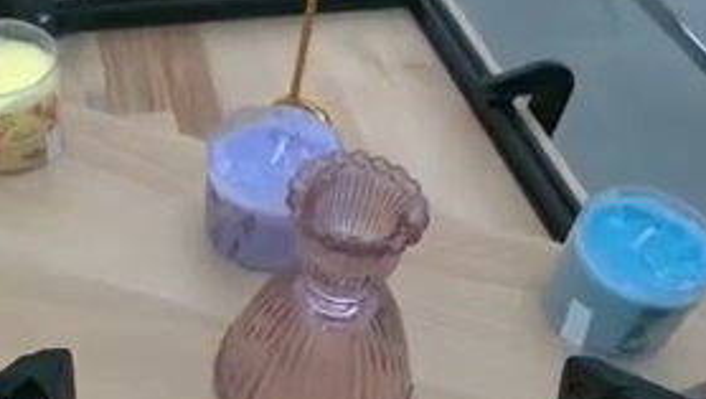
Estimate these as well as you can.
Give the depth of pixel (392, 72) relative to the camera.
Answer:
Close to 667 millimetres.
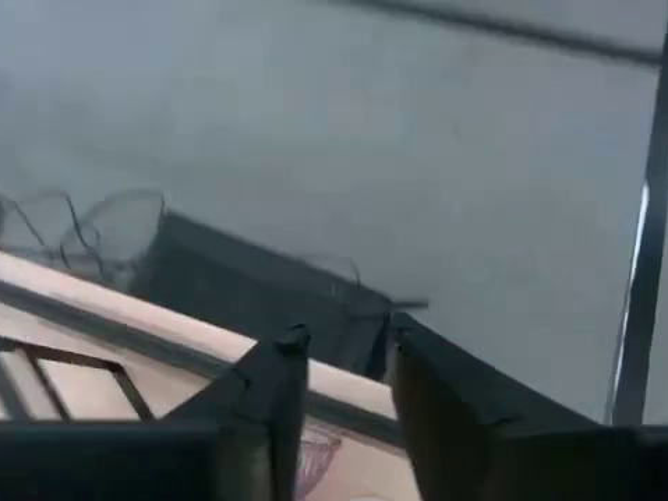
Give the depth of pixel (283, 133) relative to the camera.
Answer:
Close to 1470 millimetres.
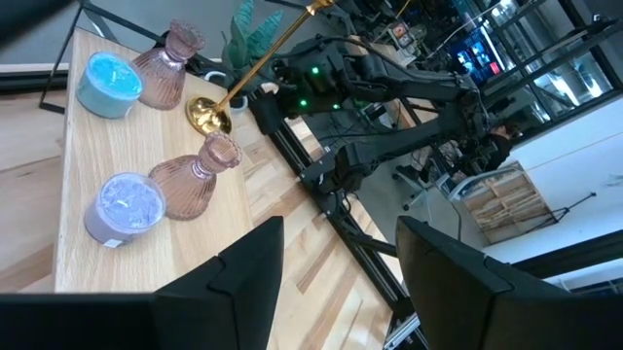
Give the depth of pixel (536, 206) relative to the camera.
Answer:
Close to 4590 millimetres.
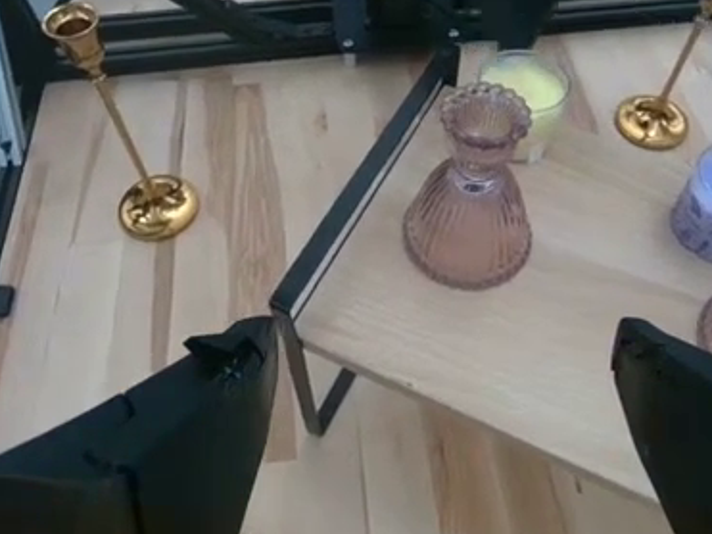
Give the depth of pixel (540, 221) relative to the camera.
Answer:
Close to 337 millimetres.
